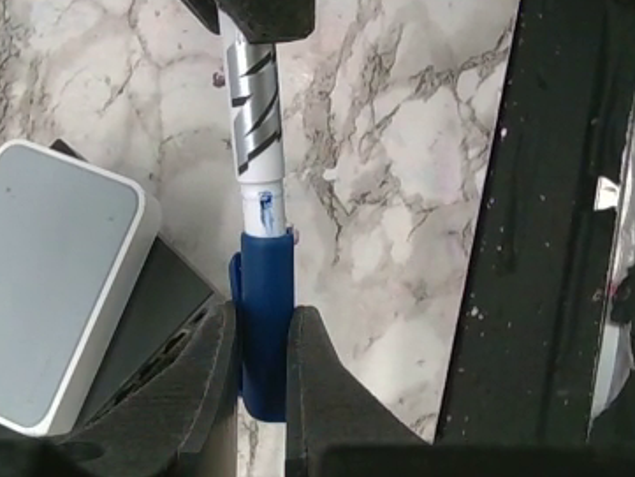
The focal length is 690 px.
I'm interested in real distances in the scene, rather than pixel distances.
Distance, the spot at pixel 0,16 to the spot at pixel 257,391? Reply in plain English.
Estimated: 325 mm.
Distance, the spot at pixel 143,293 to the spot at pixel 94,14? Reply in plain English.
Estimated: 175 mm.
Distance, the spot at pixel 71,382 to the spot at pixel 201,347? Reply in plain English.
Estimated: 160 mm.
